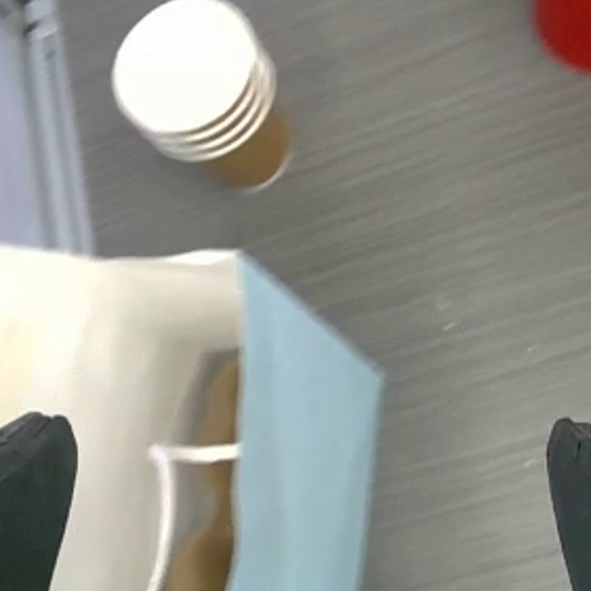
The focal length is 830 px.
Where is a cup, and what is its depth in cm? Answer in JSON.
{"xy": [192, 72], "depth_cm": 48.3}
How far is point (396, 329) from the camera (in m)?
0.56
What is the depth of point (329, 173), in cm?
59.6
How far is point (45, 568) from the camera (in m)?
0.13
